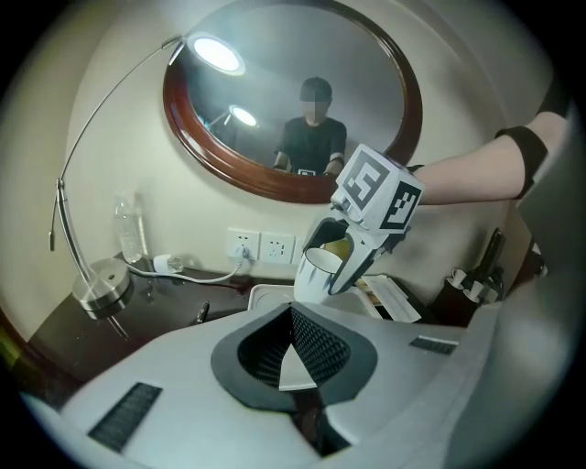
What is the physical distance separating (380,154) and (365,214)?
6.5cm

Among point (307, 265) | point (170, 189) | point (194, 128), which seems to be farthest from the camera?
point (170, 189)

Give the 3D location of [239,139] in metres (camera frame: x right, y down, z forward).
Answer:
(-0.123, -0.221, 0.280)

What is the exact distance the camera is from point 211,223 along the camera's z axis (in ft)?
1.149

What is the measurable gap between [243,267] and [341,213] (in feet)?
1.098

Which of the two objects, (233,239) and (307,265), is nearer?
(307,265)

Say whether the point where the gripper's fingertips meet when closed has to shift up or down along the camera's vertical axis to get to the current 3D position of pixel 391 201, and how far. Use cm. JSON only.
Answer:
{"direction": "up", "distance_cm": 8.3}

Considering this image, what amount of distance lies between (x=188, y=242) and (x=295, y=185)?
34.9cm

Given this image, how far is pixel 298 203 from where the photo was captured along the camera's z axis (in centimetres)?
36.3

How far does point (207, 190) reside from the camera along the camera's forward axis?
12.55 inches

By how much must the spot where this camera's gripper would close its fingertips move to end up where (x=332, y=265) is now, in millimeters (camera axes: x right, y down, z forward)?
(68, 6, 136)

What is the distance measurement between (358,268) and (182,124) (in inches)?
18.44

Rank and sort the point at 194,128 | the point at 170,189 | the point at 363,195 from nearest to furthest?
the point at 363,195 < the point at 194,128 < the point at 170,189

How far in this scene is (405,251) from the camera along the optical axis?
481 millimetres

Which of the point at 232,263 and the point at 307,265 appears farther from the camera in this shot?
the point at 232,263

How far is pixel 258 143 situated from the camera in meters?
0.289

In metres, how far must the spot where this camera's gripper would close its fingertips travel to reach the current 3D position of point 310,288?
0.113

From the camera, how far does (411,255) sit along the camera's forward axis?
19.54 inches

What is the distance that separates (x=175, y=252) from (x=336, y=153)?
55.2 cm

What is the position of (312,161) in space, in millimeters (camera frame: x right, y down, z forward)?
(52, -176, 318)

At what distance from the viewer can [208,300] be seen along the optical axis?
0.283m

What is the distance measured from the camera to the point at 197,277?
341mm

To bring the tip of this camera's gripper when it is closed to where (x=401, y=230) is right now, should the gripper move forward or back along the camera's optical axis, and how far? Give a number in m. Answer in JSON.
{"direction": "forward", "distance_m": 0.031}

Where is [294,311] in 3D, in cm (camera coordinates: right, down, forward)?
(0.2, 5.8, 9.4)

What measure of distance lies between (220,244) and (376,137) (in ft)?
1.779

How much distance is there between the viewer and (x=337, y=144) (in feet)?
1.013

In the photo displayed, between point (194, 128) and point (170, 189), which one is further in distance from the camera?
point (170, 189)
